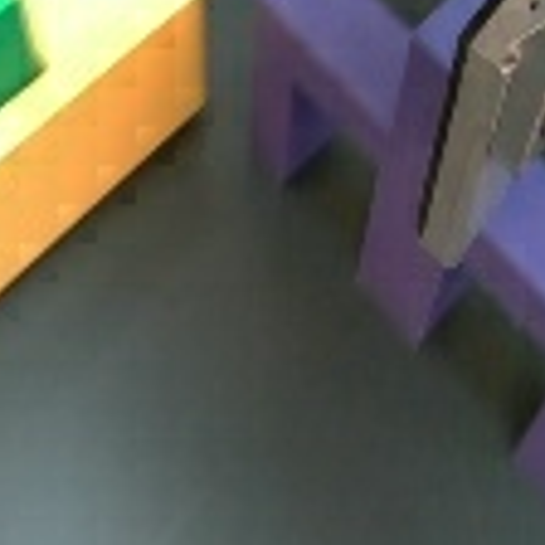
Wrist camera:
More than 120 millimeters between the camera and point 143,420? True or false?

true

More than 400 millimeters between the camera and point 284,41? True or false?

false

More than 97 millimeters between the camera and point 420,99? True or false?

true

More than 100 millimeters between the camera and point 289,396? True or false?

true

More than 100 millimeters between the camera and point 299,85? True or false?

true

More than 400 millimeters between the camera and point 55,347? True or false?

false

